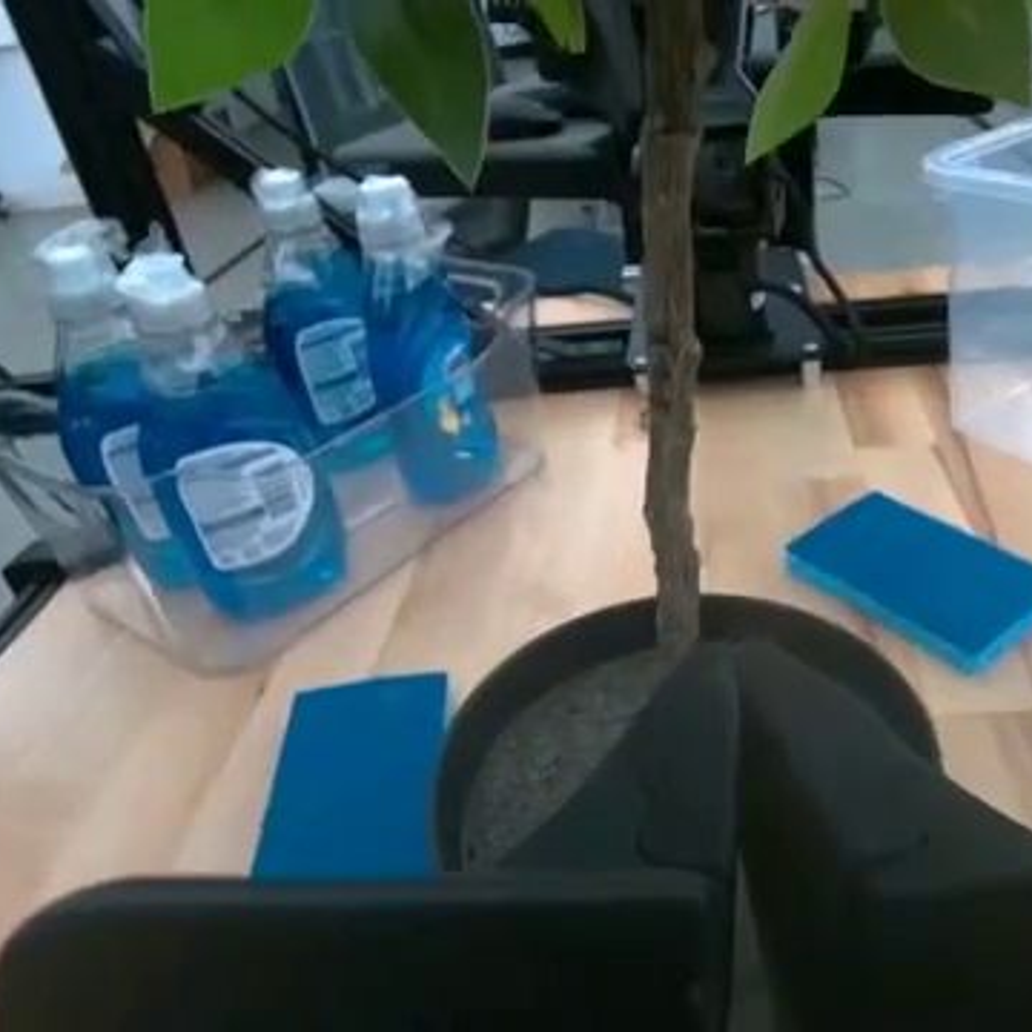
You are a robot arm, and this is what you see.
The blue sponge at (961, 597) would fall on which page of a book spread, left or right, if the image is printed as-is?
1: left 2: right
2
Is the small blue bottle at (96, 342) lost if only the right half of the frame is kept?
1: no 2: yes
2
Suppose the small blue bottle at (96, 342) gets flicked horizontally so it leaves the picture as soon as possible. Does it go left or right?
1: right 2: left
2
